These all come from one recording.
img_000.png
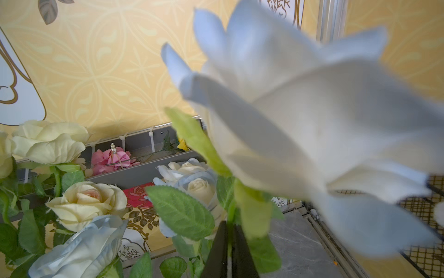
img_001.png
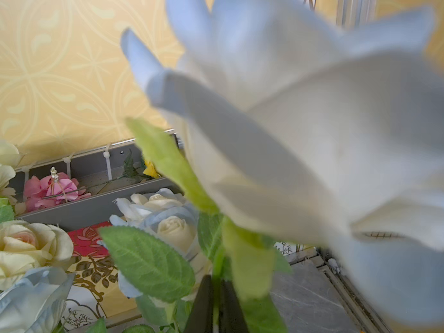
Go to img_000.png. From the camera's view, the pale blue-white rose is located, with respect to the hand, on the left.
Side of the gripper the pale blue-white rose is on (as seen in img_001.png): left
